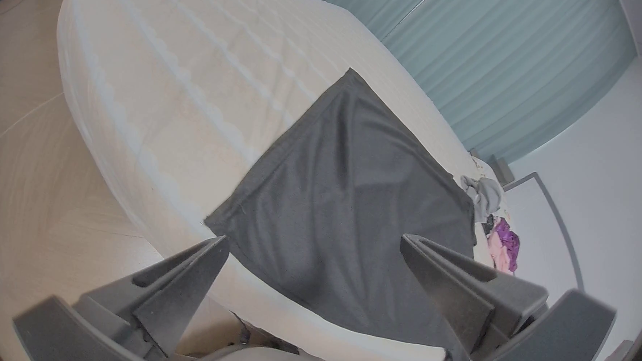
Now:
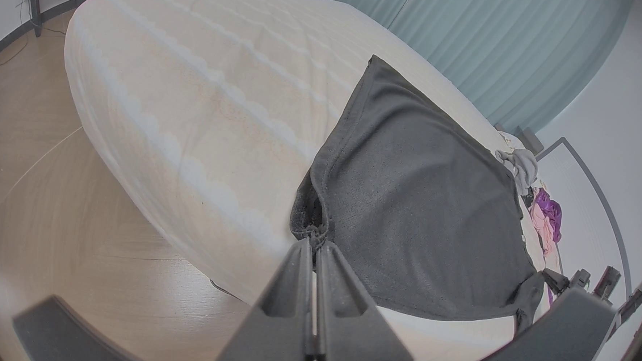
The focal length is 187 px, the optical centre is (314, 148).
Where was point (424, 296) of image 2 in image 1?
[337, 302]
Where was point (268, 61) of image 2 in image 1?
[238, 64]
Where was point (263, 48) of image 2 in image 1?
[236, 50]
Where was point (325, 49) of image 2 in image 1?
[301, 56]
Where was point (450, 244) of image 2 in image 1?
[378, 261]
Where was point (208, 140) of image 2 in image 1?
[164, 135]
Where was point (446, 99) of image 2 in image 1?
[420, 118]
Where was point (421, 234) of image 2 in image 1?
[347, 246]
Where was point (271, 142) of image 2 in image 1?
[219, 144]
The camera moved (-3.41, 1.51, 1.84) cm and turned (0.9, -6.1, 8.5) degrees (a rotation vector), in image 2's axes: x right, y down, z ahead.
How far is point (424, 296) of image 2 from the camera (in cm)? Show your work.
Same point in image 1: (337, 302)
Lens distortion: too large to triangulate
Estimated depth ≈ 11.3 cm
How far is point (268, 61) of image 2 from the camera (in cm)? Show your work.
Same point in image 1: (238, 64)
Lens distortion: too large to triangulate
Estimated depth ≈ 21.6 cm
